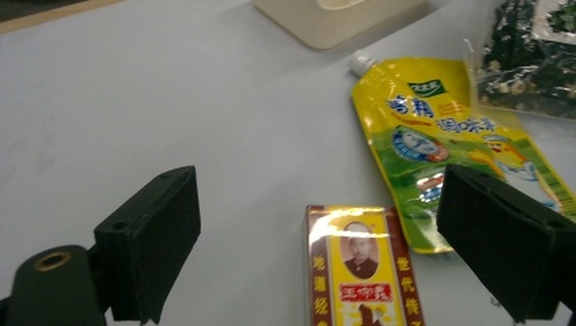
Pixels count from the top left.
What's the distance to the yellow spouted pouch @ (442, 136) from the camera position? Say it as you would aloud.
Twenty-three centimetres
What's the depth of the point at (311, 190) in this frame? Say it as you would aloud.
Twenty-one centimetres
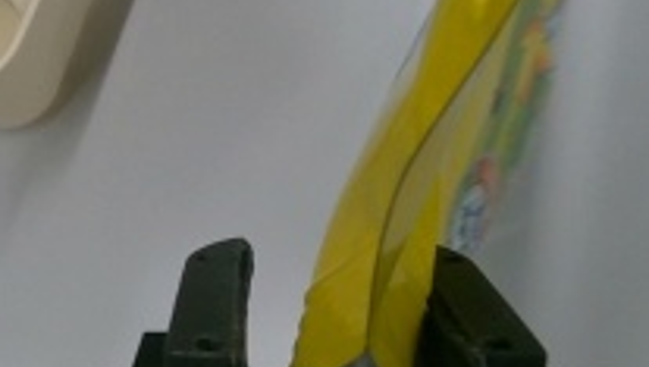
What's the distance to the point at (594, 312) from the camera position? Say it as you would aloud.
Twenty-five centimetres
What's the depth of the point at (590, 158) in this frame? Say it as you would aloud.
Twenty-six centimetres
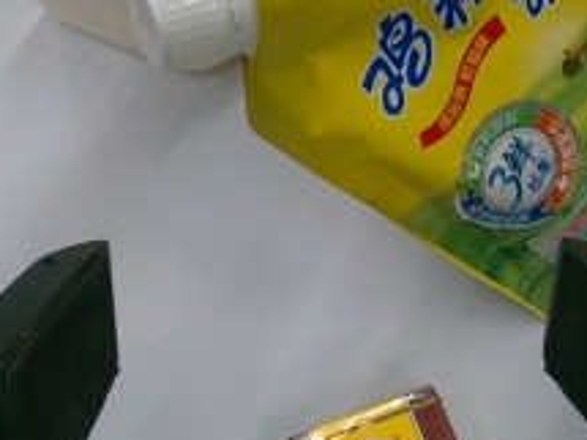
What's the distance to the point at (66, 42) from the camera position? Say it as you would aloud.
Thirty-three centimetres
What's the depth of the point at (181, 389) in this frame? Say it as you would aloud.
Twenty-five centimetres
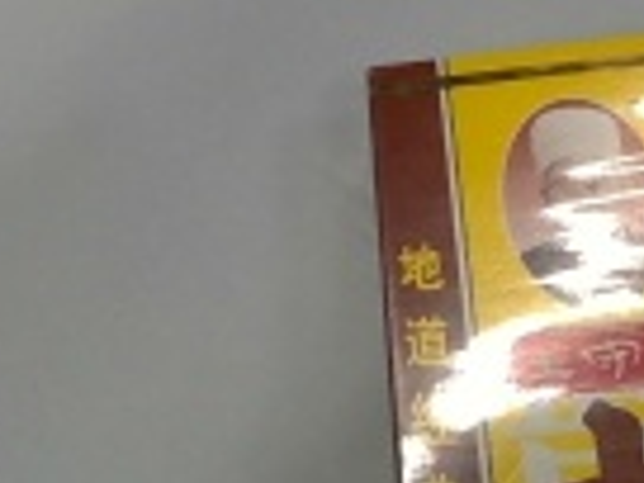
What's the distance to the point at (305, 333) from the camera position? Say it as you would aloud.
Seventeen centimetres
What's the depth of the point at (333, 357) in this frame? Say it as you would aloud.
Seventeen centimetres
